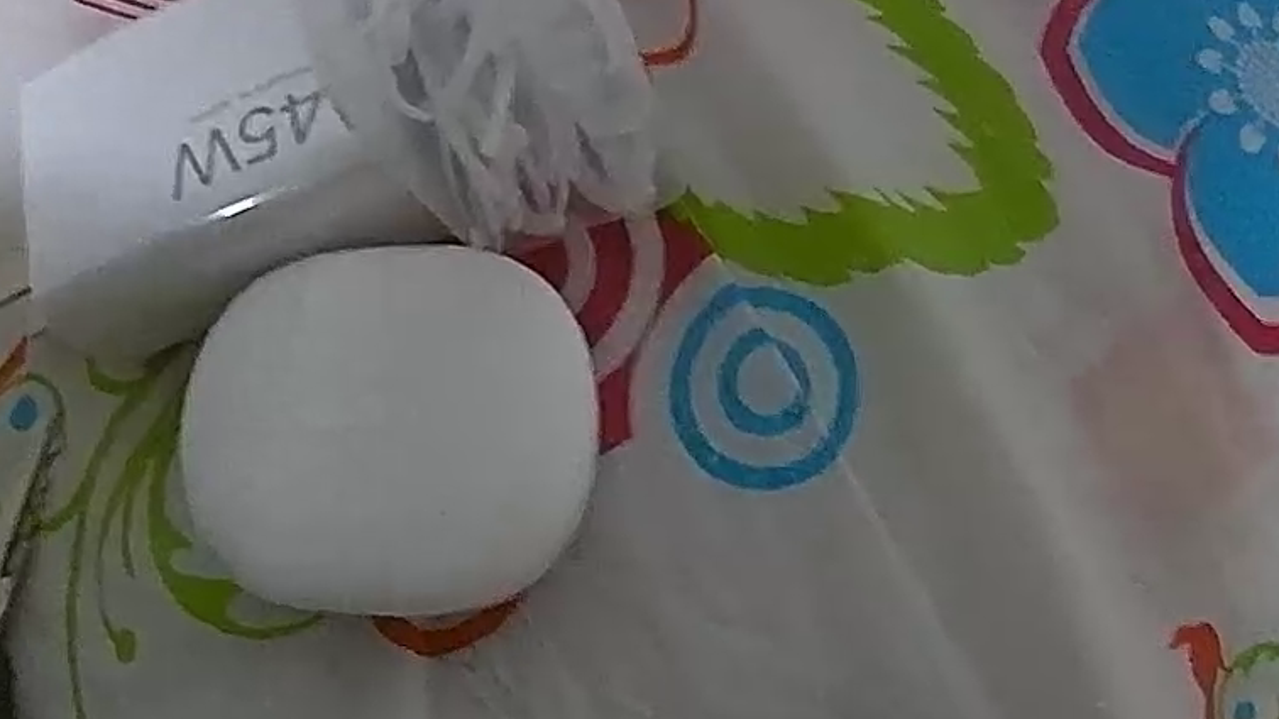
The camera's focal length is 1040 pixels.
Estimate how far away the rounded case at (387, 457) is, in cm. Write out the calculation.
True size ≈ 4.6 cm
Opposite edges: (370, 616), (410, 247)
Size in the image = sqrt((410 - 370)^2 + (616 - 247)^2) = 371 px
Depth = focal length * true size / size in the image = 1040 * 4.6 / 371 = 12.9 cm
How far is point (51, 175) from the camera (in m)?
0.129
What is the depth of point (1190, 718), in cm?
12.0
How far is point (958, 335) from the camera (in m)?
0.133
